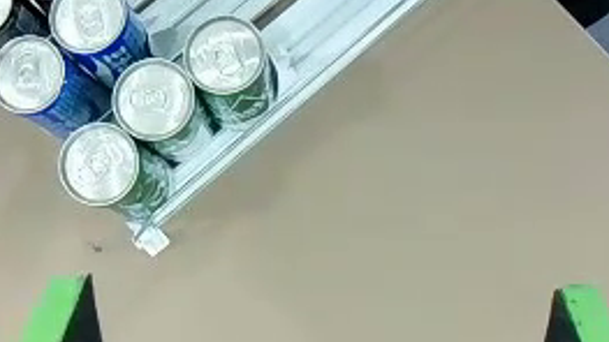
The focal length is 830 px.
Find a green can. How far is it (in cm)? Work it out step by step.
Position in the image: (230, 65)
Edges: (200, 86), (267, 53)
Size in pixels = sqrt((267 - 200)**2 + (86 - 53)**2) = 75 px
Real size ~ 4.6 cm
Depth = focal length * real size / size in pixels = 830 * 4.6 / 75 = 50.9 cm
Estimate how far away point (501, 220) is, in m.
0.630
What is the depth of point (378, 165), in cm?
64.1
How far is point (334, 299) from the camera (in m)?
0.618
